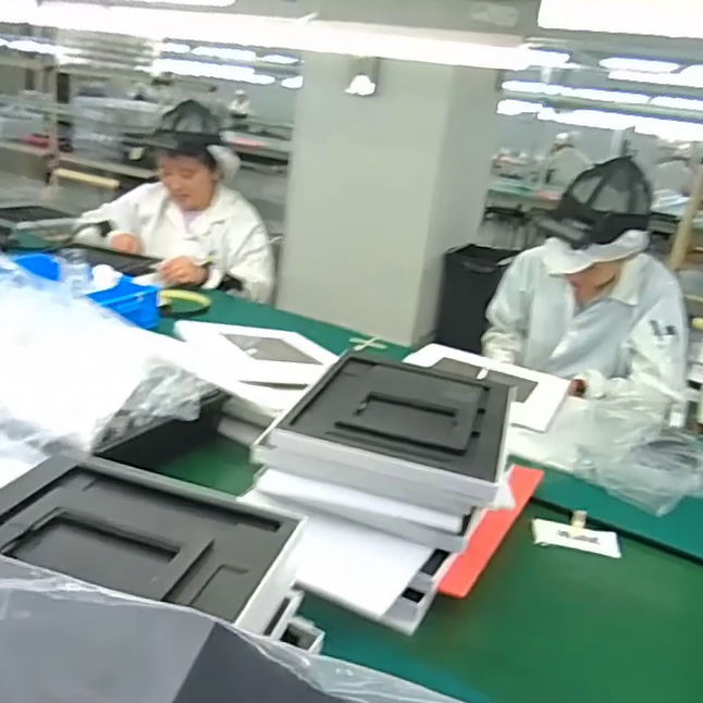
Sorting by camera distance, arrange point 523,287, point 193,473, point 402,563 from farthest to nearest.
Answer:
point 523,287 → point 193,473 → point 402,563

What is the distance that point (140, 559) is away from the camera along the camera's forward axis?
1.723ft

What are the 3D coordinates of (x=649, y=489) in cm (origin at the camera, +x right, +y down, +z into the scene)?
(43.0, 19.9, 97.8)

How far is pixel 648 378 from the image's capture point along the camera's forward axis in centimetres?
140.8

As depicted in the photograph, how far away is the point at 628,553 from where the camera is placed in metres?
0.868

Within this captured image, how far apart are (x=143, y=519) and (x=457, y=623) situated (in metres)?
0.385

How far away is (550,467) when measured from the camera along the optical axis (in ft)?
3.476

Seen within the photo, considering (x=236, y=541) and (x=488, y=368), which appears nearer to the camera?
(x=236, y=541)

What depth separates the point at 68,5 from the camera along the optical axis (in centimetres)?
114.3

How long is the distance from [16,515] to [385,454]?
1.202 feet

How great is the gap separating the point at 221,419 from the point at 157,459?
0.425 ft

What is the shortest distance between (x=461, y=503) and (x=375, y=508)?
0.093m

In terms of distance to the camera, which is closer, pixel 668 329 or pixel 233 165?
pixel 668 329

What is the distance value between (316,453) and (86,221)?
1389 millimetres

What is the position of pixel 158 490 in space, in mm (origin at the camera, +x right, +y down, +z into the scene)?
(-178, 128, 622)

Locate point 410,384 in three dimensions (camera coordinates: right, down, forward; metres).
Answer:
(0.079, 0.044, 0.906)

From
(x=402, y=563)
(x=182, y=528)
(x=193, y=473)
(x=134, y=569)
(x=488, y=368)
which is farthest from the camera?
(x=488, y=368)

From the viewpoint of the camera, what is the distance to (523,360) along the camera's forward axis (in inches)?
62.70

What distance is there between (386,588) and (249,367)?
503mm

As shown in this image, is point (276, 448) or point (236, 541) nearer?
point (236, 541)

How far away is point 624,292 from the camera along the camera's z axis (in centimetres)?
145.7

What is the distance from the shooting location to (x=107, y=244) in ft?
5.846

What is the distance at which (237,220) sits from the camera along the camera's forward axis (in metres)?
1.840
